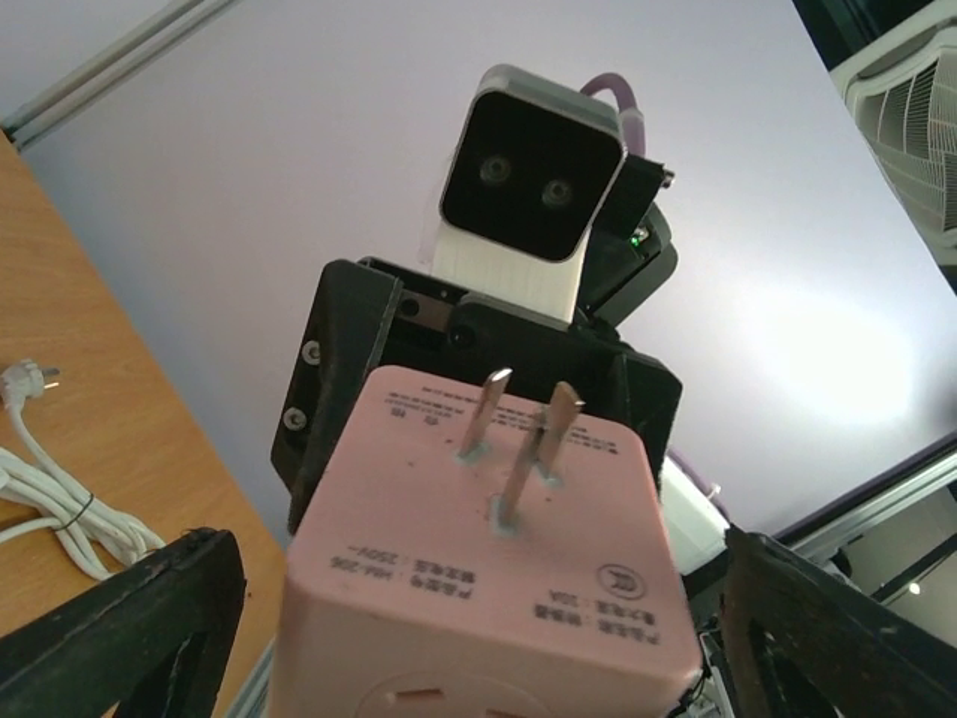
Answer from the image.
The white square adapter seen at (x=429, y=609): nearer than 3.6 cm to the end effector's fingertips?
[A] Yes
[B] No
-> A
